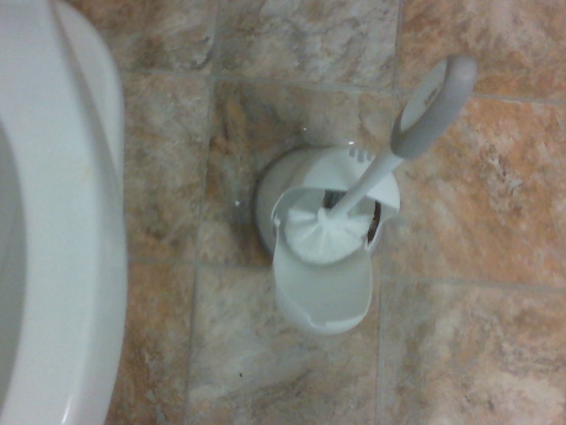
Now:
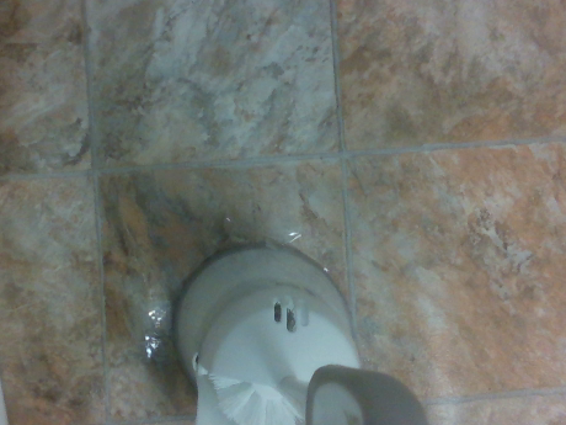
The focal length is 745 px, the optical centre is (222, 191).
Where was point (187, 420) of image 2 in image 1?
[254, 268]
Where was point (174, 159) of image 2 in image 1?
[271, 76]
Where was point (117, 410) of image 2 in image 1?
[204, 254]
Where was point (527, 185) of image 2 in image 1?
[526, 132]
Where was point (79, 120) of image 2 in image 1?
[207, 38]
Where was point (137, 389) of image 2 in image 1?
[221, 239]
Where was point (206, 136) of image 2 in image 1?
[297, 63]
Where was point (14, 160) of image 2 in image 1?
[157, 59]
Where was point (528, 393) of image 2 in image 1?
[508, 284]
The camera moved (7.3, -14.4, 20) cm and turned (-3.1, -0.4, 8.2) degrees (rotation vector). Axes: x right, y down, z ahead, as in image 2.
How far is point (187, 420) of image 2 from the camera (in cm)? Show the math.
Match in image 1: (254, 268)
Lens distortion: small
Corrected for the turn = (254, 268) rotated by (3.1, 0.4, -8.2) degrees = (267, 222)
Shift in y = 222 - 420 = -198 px
Pixels from centre = 222 - 191 = 31 px
Depth = (focal length · move down - pixels from centre · move ahead) / shift = (745 · (-14.4) - 31 · 20) / (-198) = (-10728 - 620) / (-198) = -11348 / (-198) = 57.3 cm
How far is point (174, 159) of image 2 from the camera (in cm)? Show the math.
Match in image 1: (271, 76)
Lens distortion: small
Corrected for the turn = (271, 76) rotated by (3.1, 0.4, -8.2) degrees = (257, 28)
Shift in y = 28 - 159 = -131 px
Pixels from centre = 28 - 191 = -163 px
Depth = (focal length · move down - pixels from centre · move ahead) / shift = (745 · (-14.4) - (-163) · 20) / (-131) = (-10728 - (-3260)) / (-131) = -7468 / (-131) = 57.0 cm
